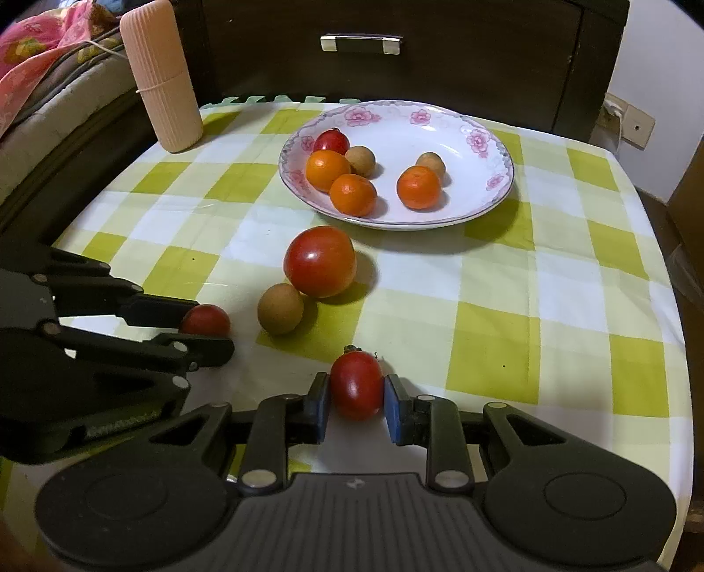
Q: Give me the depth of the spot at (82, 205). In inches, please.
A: 11.1 inches
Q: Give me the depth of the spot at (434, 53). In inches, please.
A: 10.6 inches
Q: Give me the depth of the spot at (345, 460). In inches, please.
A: 6.0 inches
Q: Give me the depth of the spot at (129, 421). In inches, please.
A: 3.3 inches
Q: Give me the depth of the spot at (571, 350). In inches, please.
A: 6.8 inches
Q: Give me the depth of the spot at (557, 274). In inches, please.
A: 8.0 inches
